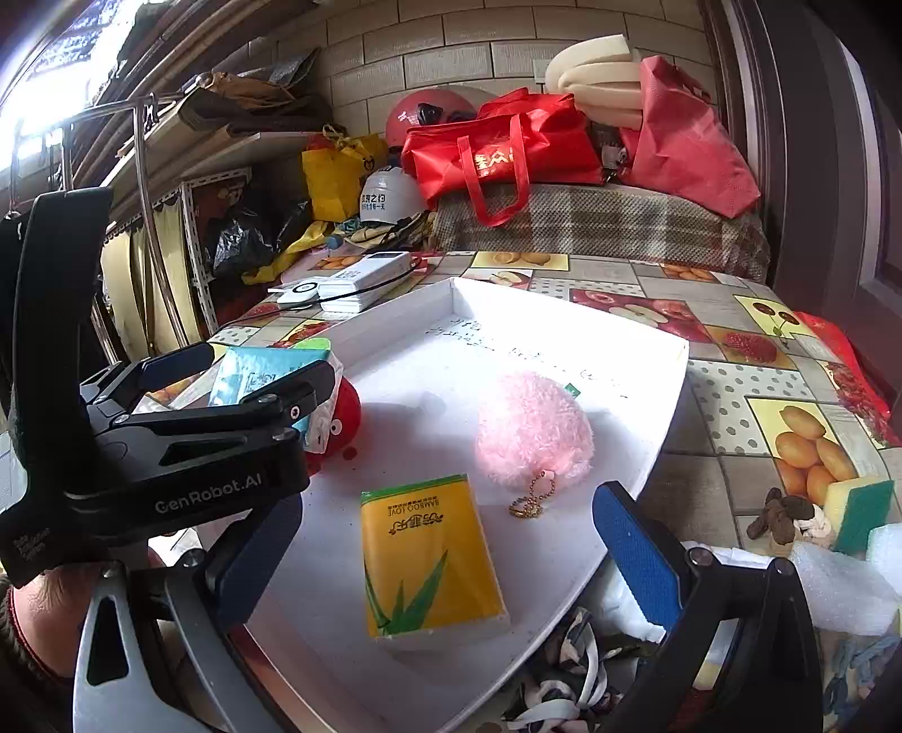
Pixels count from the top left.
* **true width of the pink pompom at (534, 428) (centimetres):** 6
